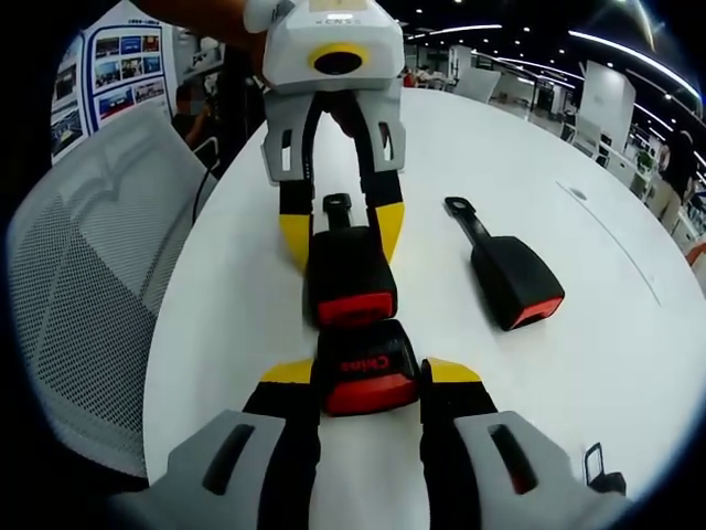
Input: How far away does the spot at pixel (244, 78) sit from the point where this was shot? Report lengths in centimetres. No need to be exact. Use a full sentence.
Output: Looking through the camera, the spot at pixel (244, 78) is about 68 cm away.
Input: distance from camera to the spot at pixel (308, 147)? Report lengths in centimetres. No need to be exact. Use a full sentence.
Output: The distance between the lens and the spot at pixel (308, 147) is 14 cm.
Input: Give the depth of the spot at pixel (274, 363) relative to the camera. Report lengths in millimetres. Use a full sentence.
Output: The spot at pixel (274, 363) appears at a camera distance of 125 mm.
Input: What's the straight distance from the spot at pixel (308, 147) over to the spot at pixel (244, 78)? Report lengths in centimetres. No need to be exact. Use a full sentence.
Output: The distance of the spot at pixel (308, 147) from the spot at pixel (244, 78) is about 100 cm.
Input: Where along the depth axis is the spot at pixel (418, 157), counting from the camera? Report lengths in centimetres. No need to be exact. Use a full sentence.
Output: From the lens, the spot at pixel (418, 157) is about 34 cm away.
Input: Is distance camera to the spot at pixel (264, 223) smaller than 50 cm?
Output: Yes
